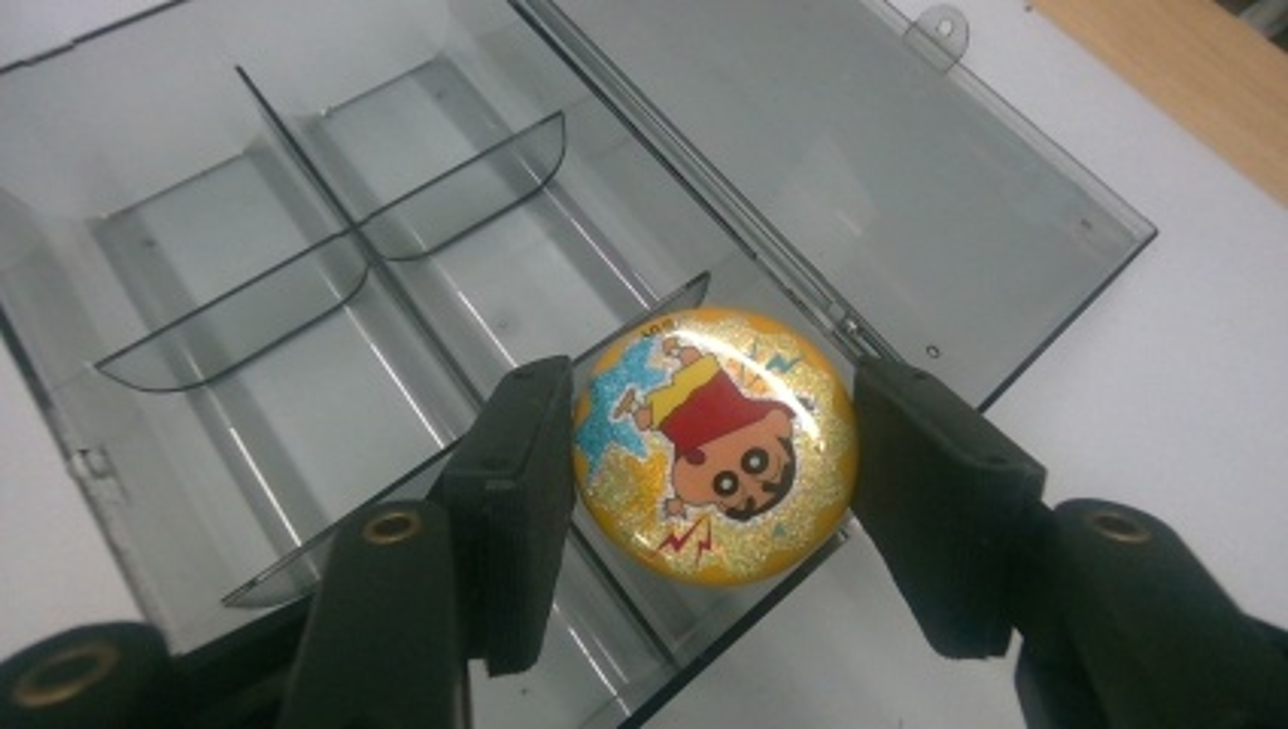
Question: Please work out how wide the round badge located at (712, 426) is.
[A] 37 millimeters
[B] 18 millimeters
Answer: A

